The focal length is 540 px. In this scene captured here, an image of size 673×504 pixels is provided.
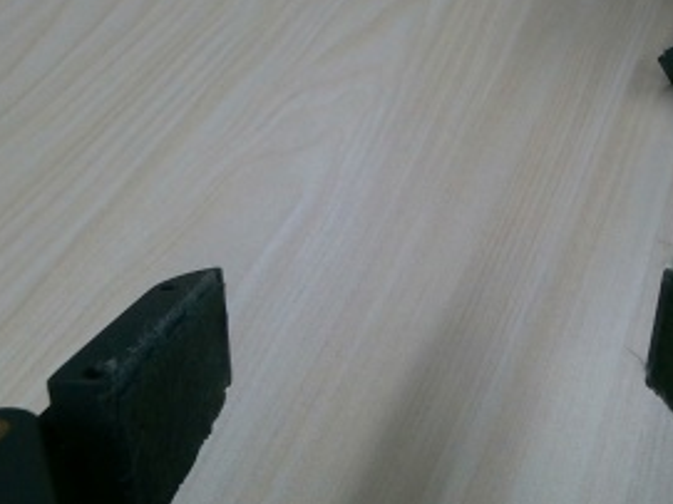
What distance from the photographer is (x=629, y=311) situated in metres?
0.174

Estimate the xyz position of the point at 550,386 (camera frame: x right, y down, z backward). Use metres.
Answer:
(0.068, 0.043, -0.164)

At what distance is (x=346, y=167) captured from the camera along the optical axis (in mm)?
206

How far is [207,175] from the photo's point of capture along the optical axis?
207 mm

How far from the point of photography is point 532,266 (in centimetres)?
18.3

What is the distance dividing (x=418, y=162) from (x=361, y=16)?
3.34 inches

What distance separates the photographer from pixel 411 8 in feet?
0.810

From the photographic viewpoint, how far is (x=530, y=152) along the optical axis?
20.6 centimetres

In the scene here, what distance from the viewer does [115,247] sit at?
194mm

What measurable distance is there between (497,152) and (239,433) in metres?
0.138

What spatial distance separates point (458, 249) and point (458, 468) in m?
0.073

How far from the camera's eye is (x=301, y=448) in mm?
160

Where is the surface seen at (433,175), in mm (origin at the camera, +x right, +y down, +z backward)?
(37, -29, -203)

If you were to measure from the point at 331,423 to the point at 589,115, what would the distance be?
160 millimetres

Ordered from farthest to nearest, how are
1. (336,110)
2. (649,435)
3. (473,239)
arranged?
(336,110)
(473,239)
(649,435)

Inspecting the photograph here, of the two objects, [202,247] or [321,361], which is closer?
[321,361]

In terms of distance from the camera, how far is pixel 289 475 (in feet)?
0.513

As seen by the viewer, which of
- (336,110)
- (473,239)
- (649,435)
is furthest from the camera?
(336,110)

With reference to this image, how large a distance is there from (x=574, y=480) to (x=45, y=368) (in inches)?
6.46

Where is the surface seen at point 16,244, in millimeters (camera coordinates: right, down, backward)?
(-109, -2, -197)

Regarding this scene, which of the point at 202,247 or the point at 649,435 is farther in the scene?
the point at 202,247

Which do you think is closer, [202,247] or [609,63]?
[202,247]

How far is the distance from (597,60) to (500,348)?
0.144m
